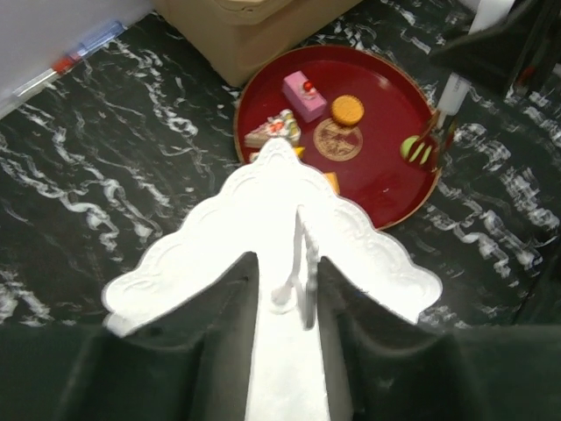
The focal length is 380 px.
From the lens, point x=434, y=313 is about 497 mm away.
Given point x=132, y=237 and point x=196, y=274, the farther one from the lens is point x=132, y=237.
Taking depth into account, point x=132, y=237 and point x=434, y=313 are 407 mm apart.
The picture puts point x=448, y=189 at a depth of 559 mm.
